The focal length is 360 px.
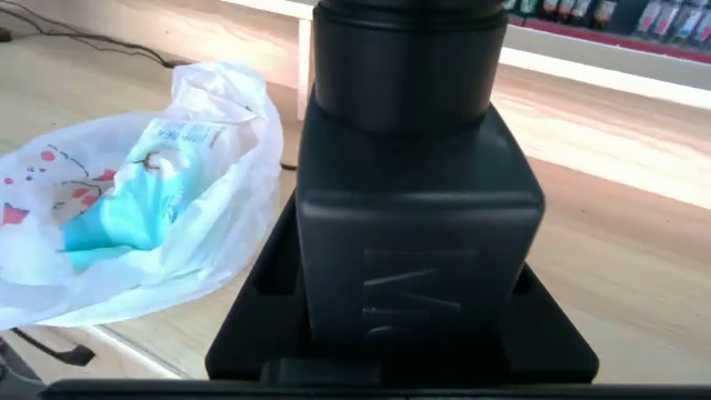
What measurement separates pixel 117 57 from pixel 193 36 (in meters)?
0.17

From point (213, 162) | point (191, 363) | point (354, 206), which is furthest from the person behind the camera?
point (213, 162)

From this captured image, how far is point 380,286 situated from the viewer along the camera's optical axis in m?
0.06

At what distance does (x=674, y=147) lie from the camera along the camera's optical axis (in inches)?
17.91

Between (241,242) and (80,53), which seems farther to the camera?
(80,53)

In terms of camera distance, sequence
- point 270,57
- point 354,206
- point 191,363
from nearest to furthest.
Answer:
point 354,206, point 191,363, point 270,57

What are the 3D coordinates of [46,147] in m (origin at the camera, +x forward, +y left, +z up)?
(0.330, 0.284, 0.050)

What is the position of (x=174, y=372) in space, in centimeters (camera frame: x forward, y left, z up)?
(25.0, 12.4, -11.9)

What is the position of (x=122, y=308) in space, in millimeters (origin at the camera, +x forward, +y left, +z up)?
(239, 154, -72)

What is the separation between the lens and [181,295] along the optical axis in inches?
10.66

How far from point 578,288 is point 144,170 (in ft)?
1.39

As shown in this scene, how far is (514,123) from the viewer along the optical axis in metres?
0.52

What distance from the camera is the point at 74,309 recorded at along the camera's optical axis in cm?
21.3

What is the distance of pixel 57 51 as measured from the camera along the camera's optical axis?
0.72 m

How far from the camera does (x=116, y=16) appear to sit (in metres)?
0.79

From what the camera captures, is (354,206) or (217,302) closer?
(354,206)

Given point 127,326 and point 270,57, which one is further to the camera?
point 270,57

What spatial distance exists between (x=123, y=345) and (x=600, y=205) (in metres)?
0.56

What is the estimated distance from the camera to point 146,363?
0.25 m

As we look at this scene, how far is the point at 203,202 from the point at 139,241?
0.05 metres

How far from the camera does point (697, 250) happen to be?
17.48 inches

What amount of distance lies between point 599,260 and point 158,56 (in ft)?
2.85

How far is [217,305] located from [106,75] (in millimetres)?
584
